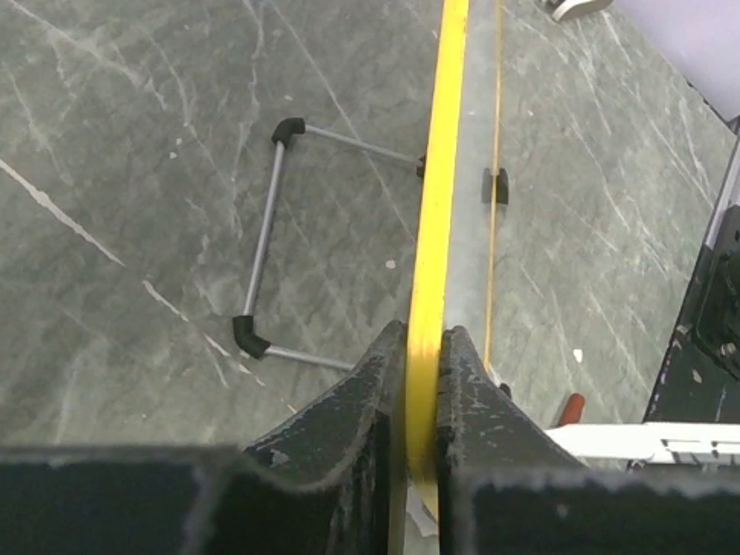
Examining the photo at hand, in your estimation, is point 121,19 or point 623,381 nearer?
point 121,19

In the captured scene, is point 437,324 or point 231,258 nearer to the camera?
point 437,324

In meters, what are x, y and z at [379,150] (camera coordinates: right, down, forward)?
(0.008, -0.089, 0.461)

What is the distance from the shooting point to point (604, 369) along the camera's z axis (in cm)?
48.2

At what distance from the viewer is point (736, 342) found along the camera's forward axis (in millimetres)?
554

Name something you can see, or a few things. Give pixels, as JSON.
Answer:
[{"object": "wire stand", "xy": [264, 241]}]

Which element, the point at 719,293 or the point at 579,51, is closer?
the point at 719,293

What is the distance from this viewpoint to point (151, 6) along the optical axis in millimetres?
427

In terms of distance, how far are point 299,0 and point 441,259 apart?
41.3cm

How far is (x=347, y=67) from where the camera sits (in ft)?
1.58

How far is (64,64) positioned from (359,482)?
15.25 inches

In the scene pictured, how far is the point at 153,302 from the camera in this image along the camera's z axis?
1.171 feet

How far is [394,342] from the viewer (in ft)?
0.42

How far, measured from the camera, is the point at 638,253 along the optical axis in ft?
1.82

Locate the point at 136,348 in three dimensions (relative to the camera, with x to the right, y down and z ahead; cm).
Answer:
(-11.4, 3.5, 34.5)

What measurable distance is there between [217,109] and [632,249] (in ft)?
1.17

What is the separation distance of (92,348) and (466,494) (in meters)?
0.33

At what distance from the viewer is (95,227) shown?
1.176 feet
